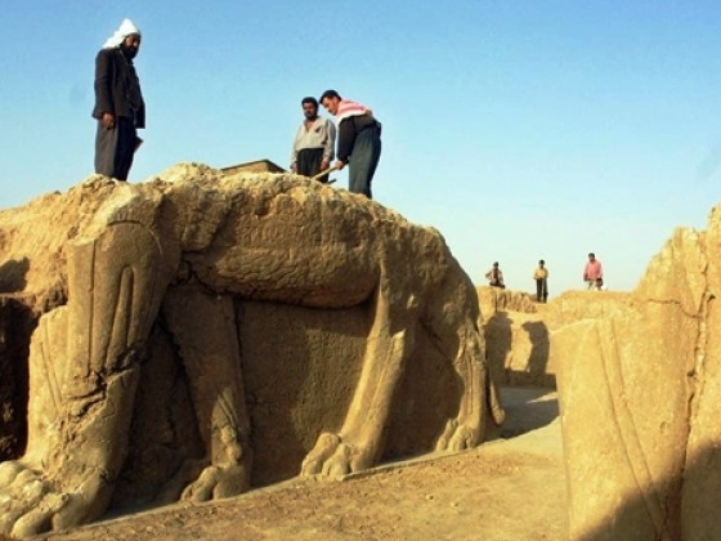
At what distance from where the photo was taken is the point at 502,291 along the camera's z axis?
14.6m

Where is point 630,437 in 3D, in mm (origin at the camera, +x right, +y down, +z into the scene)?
(642, 397, 1913)

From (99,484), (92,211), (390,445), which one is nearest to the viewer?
(99,484)

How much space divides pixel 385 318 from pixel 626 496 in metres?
3.54

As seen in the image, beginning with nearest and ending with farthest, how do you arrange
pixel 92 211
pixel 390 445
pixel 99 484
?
1. pixel 99 484
2. pixel 92 211
3. pixel 390 445

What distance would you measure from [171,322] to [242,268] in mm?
517

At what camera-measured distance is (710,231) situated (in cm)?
188

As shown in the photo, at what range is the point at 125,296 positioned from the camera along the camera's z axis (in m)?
3.95

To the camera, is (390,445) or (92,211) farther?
(390,445)

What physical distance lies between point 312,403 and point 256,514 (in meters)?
1.12

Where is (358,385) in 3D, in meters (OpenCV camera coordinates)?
(-0.01, 0.75, 5.24)

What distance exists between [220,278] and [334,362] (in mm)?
1020

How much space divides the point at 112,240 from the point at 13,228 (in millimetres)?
1801

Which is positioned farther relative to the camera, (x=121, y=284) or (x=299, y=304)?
(x=299, y=304)

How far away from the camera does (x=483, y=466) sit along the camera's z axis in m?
5.34

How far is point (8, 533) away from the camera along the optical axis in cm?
346

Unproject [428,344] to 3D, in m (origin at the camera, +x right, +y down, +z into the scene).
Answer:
(0.50, 0.55, 5.94)

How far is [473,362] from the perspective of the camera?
20.2 feet

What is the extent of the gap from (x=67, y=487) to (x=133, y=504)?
0.44m

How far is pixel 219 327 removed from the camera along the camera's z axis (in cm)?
449

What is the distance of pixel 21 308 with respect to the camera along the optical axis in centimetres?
447

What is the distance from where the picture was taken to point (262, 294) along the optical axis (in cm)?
477

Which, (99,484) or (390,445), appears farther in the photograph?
(390,445)
